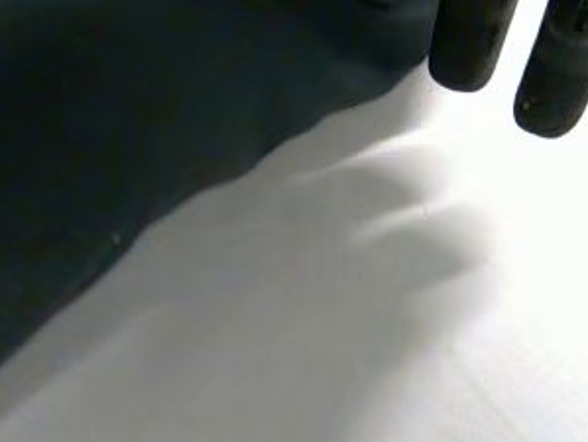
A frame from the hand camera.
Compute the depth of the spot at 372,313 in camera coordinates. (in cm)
29.2 cm or so.

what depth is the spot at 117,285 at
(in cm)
The spot at 117,285 sits about 26.3 cm away.

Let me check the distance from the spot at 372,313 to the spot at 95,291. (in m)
Close to 0.103 m.

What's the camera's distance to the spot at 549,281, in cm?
Roughly 33.0 cm from the viewpoint.

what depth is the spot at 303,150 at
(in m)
Roughly 0.326 m.

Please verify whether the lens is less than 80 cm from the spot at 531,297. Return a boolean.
True

